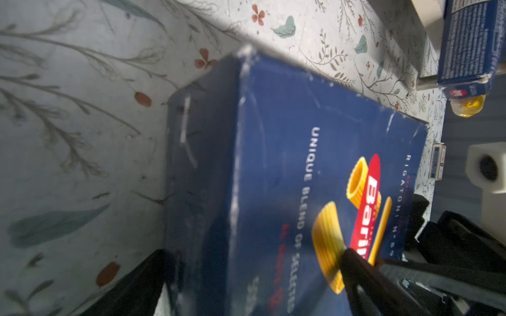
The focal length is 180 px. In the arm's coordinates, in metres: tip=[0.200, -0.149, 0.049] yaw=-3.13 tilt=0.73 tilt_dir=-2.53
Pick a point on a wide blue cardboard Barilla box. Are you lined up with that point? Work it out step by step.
Wide blue cardboard Barilla box: at (294, 161)
Spot straight below the gripper: (221, 230)
Error right in the picture ≈ -0.003 m
Error up in the picture ≈ 0.052 m
Picture right, in the arm's axes = (cos(yaw), sin(yaw)) = (cos(-3.13), sin(-3.13)) = (-1.000, -0.012)
Picture up, in the arm's axes = (-sin(yaw), cos(yaw)) = (0.012, -1.000)
Move = error right * picture right + error up * picture up = -0.003 * (-1.000, -0.012) + 0.052 * (0.012, -1.000) = (0.004, -0.052) m
Target = tip + move = (0.200, -0.149) + (0.004, -0.052) = (0.204, -0.201) m
Distance to move = sqrt(0.004^2 + (-0.052)^2) = 0.052 m
Lined up (within 0.02 m)? 0.052 >= 0.02, so no
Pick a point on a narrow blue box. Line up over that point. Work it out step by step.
Narrow blue box: at (461, 37)
Spot straight below the gripper: (221, 230)
Error right in the picture ≈ 0.203 m
Error up in the picture ≈ 0.147 m
Picture right, in the arm's axes = (cos(yaw), sin(yaw)) = (cos(-3.13), sin(-3.13)) = (-1.000, -0.012)
Picture up, in the arm's axes = (-sin(yaw), cos(yaw)) = (0.012, -1.000)
Move = error right * picture right + error up * picture up = 0.203 * (-1.000, -0.012) + 0.147 * (0.012, -1.000) = (-0.201, -0.149) m
Target = tip + move = (0.200, -0.149) + (-0.201, -0.149) = (-0.001, -0.298) m
Distance to move = sqrt((-0.201)^2 + (-0.149)^2) = 0.250 m
Already lined up (within 0.02 m)? 0.250 >= 0.02, so no
